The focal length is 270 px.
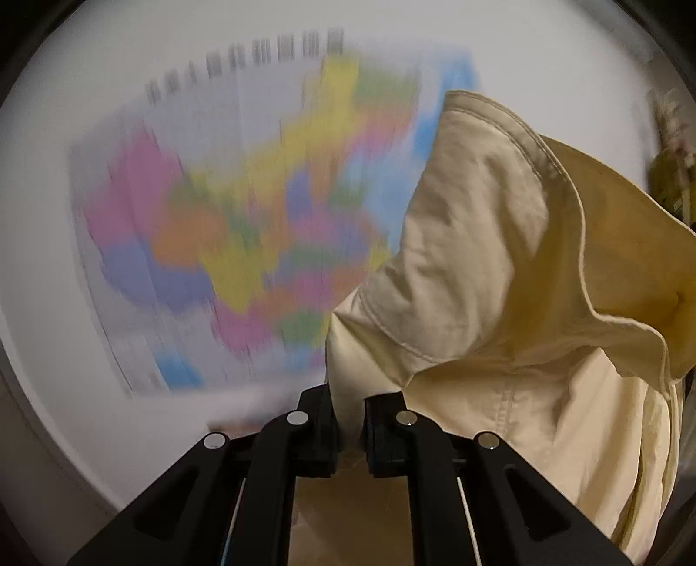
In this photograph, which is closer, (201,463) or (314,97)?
(201,463)

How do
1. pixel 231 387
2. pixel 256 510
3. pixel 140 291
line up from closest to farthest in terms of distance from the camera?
pixel 256 510
pixel 140 291
pixel 231 387

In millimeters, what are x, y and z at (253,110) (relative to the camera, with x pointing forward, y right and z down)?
(329, -152, -298)

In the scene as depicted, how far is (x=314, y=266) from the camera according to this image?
44.4 centimetres

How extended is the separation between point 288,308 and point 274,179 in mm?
223

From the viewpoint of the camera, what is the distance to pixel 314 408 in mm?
86

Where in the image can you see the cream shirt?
(500, 279)

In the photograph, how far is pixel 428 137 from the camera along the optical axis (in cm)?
38.7

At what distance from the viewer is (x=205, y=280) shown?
41.7 cm

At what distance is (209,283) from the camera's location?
1.380ft

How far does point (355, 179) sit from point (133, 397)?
71.2cm

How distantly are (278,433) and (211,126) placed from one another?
0.454 metres

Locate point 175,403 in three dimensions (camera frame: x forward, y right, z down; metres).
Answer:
(0.499, -0.409, 0.248)

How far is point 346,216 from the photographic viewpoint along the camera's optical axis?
0.421 meters

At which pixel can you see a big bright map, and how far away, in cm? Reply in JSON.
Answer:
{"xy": [244, 235], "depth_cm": 40.4}

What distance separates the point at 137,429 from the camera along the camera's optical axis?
454mm

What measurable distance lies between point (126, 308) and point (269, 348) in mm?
315

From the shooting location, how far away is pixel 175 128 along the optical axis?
1.006 feet

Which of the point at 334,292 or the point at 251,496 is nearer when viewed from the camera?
the point at 251,496
